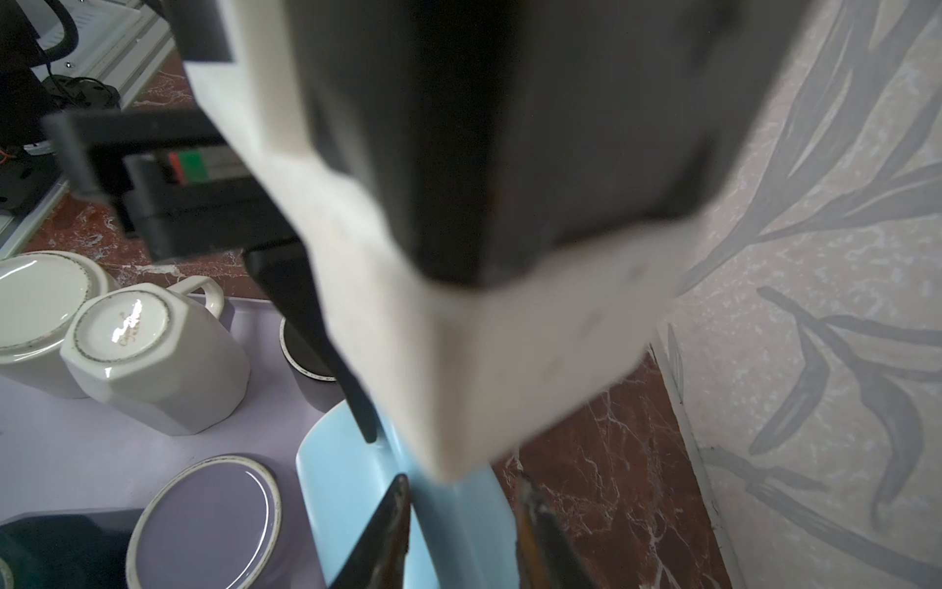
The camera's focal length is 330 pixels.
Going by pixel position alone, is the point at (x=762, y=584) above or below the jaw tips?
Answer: Below.
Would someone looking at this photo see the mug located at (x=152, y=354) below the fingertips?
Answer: No.
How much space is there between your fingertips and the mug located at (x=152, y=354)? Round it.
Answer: 9in.
